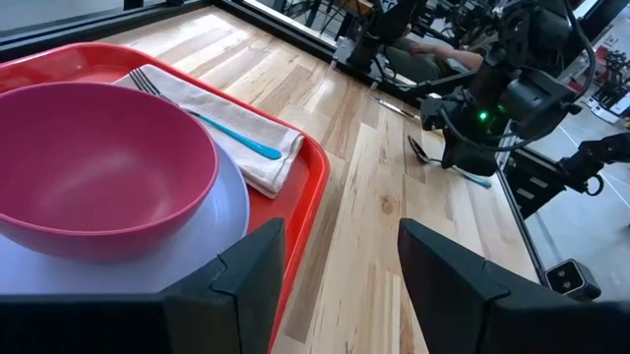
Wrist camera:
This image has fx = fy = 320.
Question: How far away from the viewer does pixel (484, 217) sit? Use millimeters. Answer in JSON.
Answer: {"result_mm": 517}

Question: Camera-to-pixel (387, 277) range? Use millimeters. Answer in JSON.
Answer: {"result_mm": 347}

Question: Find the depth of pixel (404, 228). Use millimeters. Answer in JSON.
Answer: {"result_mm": 100}

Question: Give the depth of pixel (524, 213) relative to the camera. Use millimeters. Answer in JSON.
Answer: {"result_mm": 811}

